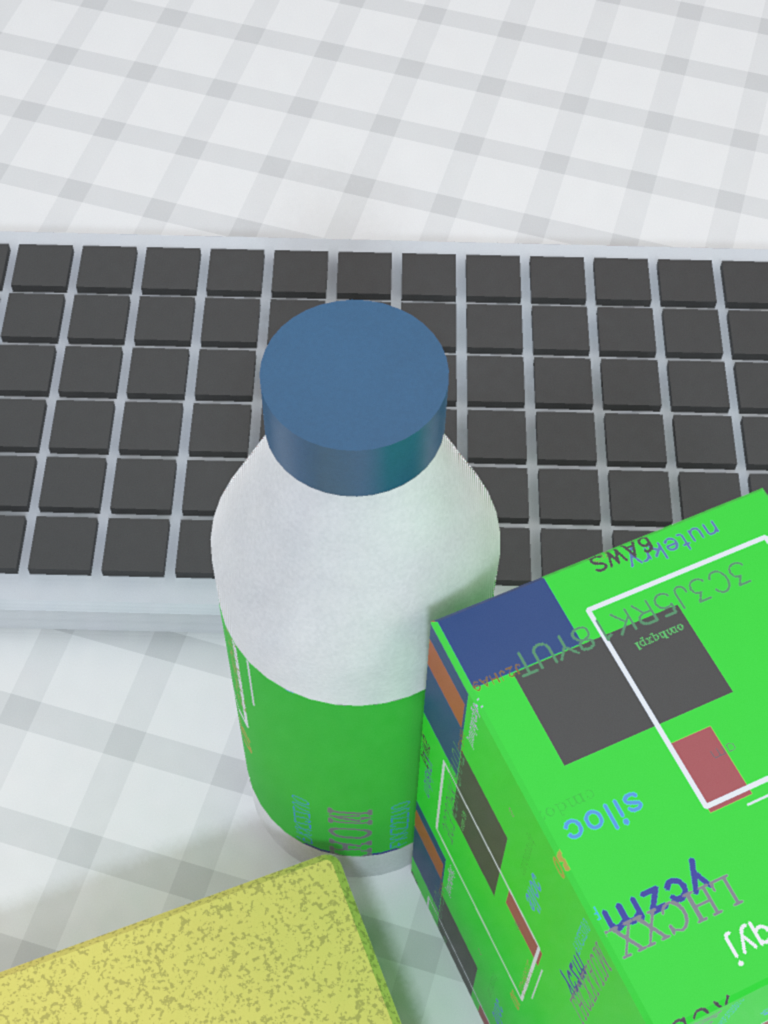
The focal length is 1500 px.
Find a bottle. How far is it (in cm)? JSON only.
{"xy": [346, 577], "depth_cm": 25.4}
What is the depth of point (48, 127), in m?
0.496
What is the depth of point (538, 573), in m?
0.391
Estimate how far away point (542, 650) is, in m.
0.250
